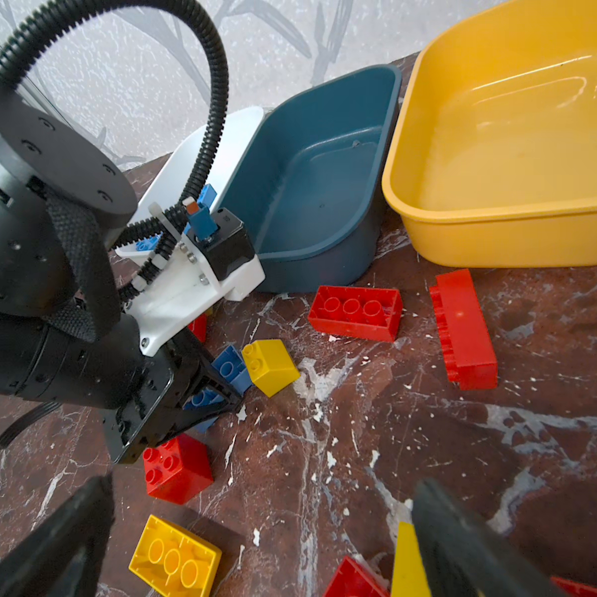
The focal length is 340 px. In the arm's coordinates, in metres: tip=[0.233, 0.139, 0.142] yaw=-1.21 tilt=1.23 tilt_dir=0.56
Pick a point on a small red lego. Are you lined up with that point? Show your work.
Small red lego: at (178, 477)
Going straight down, the gripper lands at: (380, 553)
Error right in the image ≈ -0.121 m
Error up in the image ≈ 0.042 m
Image right, in the arm's axes = (cos(yaw), sin(yaw)) = (cos(-1.21), sin(-1.21)) = (0.353, -0.936)
Image up, in the arm's axes = (-sin(yaw), cos(yaw)) = (0.936, 0.353)
Move = error right × image right + error up × image up = -0.121 × (0.353, -0.936) + 0.042 × (0.936, 0.353) = (-0.003, 0.128) m
Goal = tip + move = (0.233, 0.139) + (-0.003, 0.128) = (0.230, 0.267) m
Length of the move = √((-0.003)² + 0.128²) = 0.128 m
Lined up (within 0.02 m)? 0.128 ≥ 0.02, so no
